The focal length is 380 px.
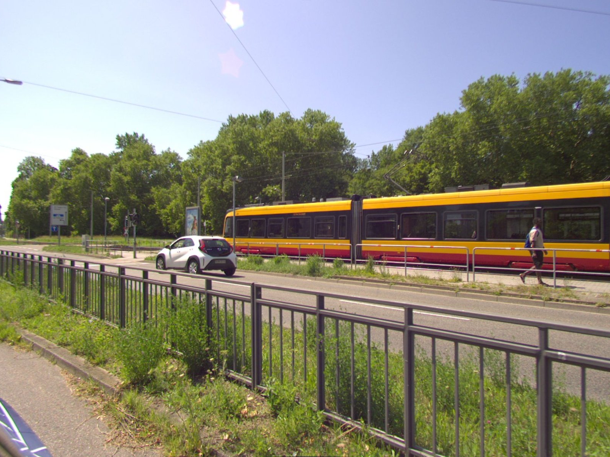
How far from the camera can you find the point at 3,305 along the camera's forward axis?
647cm

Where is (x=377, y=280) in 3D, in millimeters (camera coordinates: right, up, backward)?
(2267, -1576, -11923)

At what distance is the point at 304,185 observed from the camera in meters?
66.1

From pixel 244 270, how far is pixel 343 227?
691cm

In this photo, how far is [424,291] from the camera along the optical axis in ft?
35.0

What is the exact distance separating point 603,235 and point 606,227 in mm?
286

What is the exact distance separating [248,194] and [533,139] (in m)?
44.4

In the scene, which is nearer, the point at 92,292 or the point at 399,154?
the point at 92,292

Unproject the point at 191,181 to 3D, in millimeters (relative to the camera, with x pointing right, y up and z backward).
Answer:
(-22607, 9111, -75813)

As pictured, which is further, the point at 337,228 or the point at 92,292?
the point at 337,228

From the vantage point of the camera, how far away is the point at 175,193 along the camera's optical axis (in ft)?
263

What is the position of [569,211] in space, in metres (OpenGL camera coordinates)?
(11.04, 0.68, -15.73)

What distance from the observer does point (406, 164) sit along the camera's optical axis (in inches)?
2689

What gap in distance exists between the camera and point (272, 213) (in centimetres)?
2484

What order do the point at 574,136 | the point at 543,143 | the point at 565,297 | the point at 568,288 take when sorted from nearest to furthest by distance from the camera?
1. the point at 565,297
2. the point at 568,288
3. the point at 543,143
4. the point at 574,136

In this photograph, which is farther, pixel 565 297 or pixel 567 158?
pixel 567 158

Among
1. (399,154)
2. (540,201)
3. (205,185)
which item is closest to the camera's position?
(540,201)

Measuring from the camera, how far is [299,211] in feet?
75.9

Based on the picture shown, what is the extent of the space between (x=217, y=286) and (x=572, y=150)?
51.1m

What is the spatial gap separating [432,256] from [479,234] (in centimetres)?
229

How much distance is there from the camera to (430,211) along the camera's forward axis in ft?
57.0

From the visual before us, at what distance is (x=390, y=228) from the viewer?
21366mm

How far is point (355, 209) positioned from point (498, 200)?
23.3 feet
